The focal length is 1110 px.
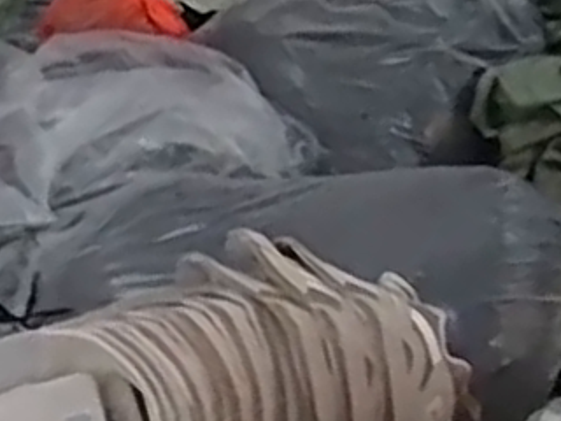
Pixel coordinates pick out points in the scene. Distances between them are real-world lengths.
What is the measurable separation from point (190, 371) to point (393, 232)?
1.214 feet

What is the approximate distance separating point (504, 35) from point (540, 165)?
19.5 cm

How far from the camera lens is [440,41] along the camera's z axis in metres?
1.499

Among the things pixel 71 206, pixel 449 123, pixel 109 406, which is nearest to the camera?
pixel 109 406

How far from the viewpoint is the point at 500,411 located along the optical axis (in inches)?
42.62

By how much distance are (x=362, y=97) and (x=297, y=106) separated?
87 mm

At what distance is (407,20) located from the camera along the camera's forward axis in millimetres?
1508

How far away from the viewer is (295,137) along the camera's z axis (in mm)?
1442

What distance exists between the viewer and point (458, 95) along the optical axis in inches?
58.09

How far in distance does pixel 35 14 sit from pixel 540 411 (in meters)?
1.002

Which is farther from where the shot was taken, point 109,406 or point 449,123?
point 449,123

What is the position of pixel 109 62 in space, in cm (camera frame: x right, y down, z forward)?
(-21.3, -18.6, 142.8)

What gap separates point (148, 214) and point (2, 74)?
1.076 ft

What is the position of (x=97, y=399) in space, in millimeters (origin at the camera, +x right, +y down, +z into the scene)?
(-146, 151, 905)

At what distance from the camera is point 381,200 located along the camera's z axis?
3.975 ft

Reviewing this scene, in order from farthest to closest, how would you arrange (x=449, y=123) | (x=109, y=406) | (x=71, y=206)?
1. (x=449, y=123)
2. (x=71, y=206)
3. (x=109, y=406)

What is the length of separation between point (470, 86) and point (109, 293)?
579 millimetres

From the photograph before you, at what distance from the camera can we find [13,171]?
1.328 meters

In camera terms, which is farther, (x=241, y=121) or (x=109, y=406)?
(x=241, y=121)

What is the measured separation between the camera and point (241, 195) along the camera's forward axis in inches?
50.16

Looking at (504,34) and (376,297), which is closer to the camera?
(376,297)

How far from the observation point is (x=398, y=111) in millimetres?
1437

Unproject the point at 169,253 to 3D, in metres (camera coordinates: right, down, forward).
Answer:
(-0.118, 0.046, 1.200)
